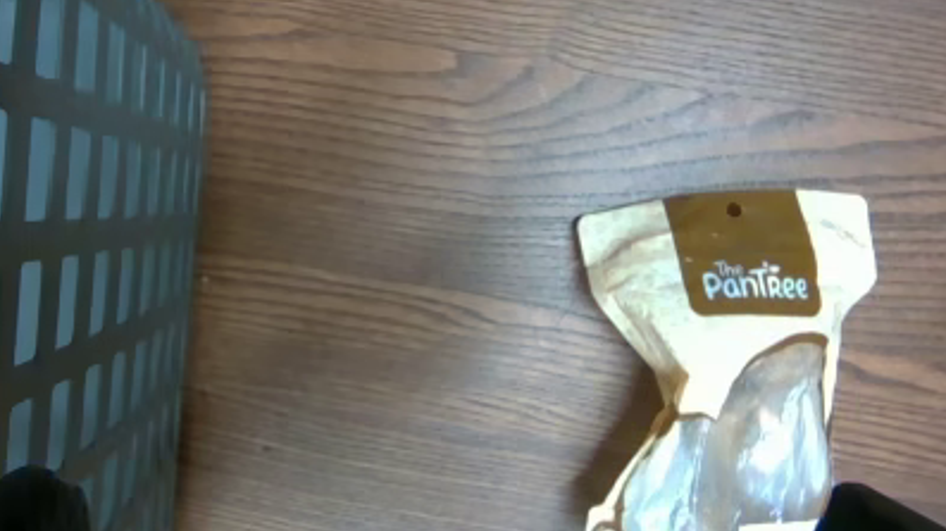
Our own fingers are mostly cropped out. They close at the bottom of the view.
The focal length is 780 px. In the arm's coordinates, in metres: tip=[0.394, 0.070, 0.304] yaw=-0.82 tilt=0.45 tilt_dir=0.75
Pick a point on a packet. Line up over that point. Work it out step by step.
Packet: at (730, 272)
Going straight down, the gripper lands at: (442, 302)
Offset right in the image ≈ 0.139 m
Offset up in the image ≈ 0.019 m
Image right, in the arm's axes = (cos(yaw), sin(yaw)) = (cos(-0.82), sin(-0.82)) = (0.682, -0.731)
Image up, in the arm's axes = (-sin(yaw), cos(yaw)) = (0.731, 0.682)
Move = offset right * image right + offset up * image up = 0.139 * (0.682, -0.731) + 0.019 * (0.731, 0.682) = (0.109, -0.089) m
New position = tip + move = (0.394, 0.070) + (0.109, -0.089) = (0.503, -0.019) m
Length of the move = sqrt(0.109^2 + (-0.089)^2) = 0.141 m
Lined up to begin with (within 0.02 m)? 0.141 >= 0.02, so no
